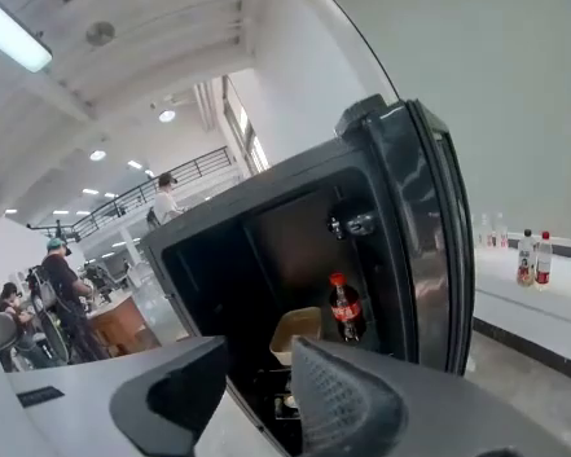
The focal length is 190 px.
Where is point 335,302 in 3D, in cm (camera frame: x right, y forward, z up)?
(12.1, 43.9, -17.0)

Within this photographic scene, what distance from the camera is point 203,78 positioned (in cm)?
212.5

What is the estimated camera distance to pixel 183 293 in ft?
1.05

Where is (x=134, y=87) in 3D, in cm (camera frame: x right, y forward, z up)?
(-186.3, 176.8, 187.4)

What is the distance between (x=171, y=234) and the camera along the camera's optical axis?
304mm

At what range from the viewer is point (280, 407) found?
1.492 feet

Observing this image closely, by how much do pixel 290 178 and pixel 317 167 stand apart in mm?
37

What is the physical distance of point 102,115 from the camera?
169.9cm

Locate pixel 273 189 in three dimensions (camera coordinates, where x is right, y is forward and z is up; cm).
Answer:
(-1.5, 26.0, 5.2)

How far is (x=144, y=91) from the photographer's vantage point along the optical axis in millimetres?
1844

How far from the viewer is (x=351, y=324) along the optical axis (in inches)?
17.13

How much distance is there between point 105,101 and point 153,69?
0.76 meters

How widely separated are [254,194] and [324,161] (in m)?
0.10

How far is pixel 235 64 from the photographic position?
2178 millimetres

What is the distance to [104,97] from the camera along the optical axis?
5.341 feet
